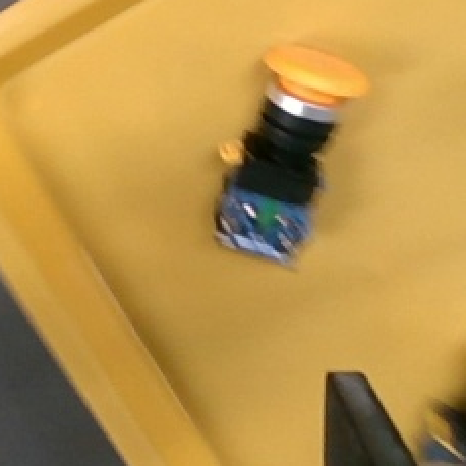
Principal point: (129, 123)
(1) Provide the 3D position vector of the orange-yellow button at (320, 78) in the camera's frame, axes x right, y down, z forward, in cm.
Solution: (6.7, -1.6, 27.7)
